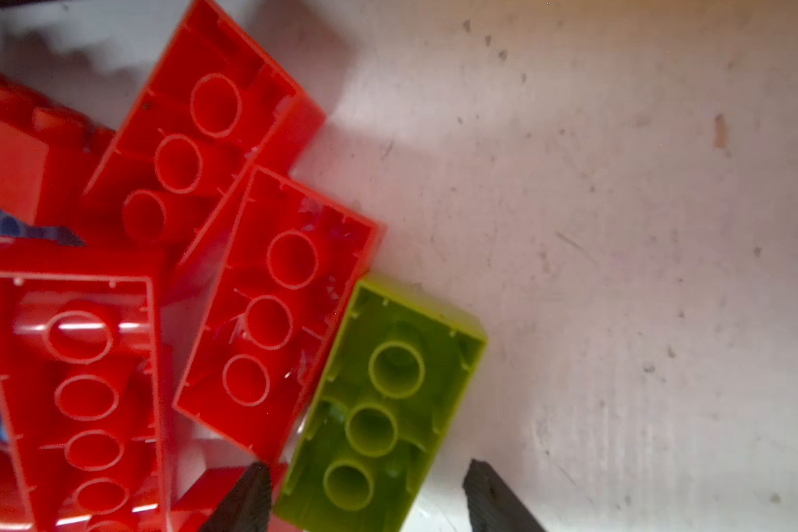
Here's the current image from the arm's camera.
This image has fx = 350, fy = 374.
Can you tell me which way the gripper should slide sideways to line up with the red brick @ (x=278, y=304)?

Left.

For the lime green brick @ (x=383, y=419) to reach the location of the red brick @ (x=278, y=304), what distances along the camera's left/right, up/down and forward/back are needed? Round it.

3cm to the left, 3cm up, 0cm back.

